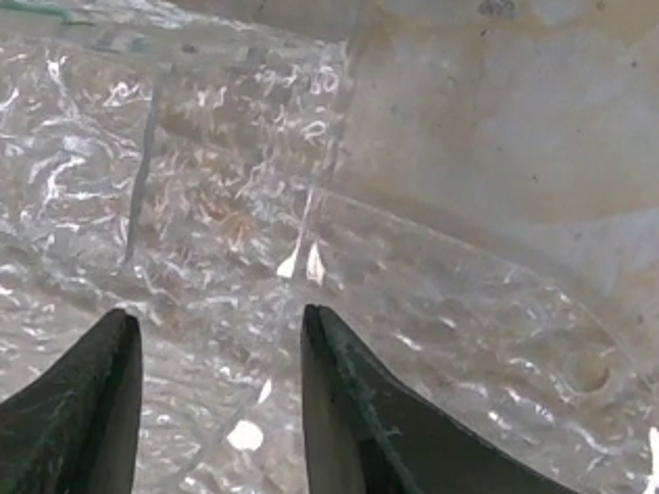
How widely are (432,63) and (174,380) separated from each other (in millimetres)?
99

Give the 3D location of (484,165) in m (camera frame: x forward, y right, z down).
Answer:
(0.201, 0.033, -0.018)

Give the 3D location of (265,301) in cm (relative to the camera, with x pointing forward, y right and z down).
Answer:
(21.6, -1.6, 1.3)

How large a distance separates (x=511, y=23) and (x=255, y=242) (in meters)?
0.076

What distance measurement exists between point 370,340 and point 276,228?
0.034 meters

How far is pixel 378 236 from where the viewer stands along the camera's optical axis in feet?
0.684

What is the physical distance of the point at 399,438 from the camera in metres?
0.093

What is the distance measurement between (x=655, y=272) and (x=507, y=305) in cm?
3.1

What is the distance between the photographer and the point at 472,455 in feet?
0.296

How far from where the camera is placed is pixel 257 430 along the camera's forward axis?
22.3 centimetres

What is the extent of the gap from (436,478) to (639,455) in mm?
135

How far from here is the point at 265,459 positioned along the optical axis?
22.4 cm

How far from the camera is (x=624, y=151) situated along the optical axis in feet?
0.636

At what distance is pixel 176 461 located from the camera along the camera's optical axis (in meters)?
0.228

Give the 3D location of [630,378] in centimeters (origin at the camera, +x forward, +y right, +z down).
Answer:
(20.1, 6.4, 2.8)

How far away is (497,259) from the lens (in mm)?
203

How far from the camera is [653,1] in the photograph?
18.8cm
